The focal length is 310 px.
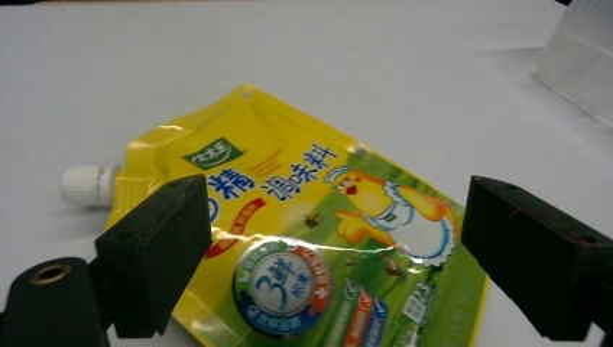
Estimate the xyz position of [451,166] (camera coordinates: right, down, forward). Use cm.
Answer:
(10.6, -0.5, 22.8)

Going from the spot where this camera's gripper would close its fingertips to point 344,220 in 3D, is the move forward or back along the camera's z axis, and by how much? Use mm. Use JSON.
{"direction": "forward", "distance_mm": 49}

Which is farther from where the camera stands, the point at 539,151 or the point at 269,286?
the point at 539,151

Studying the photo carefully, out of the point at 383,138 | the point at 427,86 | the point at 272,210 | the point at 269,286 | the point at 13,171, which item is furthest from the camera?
the point at 427,86

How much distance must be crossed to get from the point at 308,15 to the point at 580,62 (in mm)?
282

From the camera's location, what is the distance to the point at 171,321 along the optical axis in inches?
5.44

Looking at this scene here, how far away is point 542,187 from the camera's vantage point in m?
0.225

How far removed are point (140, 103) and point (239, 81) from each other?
0.079m

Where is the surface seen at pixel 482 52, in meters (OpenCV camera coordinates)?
(0.204, -0.141, 0.363)

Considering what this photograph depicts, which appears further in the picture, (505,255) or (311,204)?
(311,204)

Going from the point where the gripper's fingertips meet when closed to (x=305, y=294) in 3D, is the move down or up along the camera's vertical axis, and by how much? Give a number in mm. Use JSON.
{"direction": "down", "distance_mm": 44}

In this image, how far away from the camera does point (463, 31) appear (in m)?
0.400

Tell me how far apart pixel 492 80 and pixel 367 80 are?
138mm

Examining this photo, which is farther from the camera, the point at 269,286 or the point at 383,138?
the point at 383,138

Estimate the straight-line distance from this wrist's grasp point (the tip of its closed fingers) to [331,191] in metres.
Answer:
0.064

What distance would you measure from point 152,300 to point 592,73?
15.31 inches

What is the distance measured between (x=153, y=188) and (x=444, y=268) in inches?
5.92

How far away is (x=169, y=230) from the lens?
0.237 ft

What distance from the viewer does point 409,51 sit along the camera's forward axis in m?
0.343

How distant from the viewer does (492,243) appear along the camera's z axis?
0.083 metres

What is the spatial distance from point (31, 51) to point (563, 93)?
0.494 meters

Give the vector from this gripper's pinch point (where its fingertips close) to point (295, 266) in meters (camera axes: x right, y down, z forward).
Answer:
(-0.015, 0.034, 0.028)

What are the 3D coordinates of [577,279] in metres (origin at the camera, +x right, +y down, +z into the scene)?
(0.053, 0.021, 0.062)

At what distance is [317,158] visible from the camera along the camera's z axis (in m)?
0.198

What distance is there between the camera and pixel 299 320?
128mm

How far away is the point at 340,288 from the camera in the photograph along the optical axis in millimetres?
137

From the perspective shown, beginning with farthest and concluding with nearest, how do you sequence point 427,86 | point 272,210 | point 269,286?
point 427,86 → point 272,210 → point 269,286
